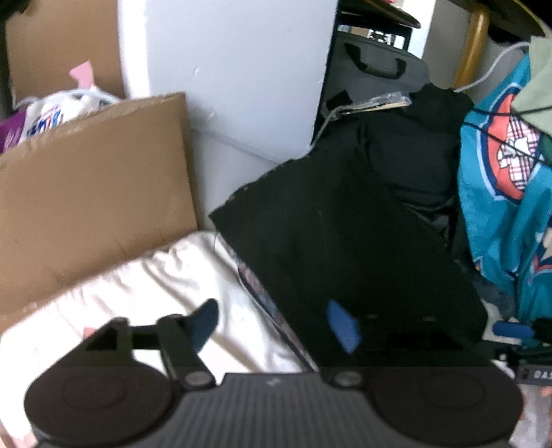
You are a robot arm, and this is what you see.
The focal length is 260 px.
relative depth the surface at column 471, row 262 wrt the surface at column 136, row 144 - 9.2 cm
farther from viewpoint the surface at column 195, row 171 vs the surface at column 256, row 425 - The surface at column 195, row 171
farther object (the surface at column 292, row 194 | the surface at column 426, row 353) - The surface at column 292, row 194
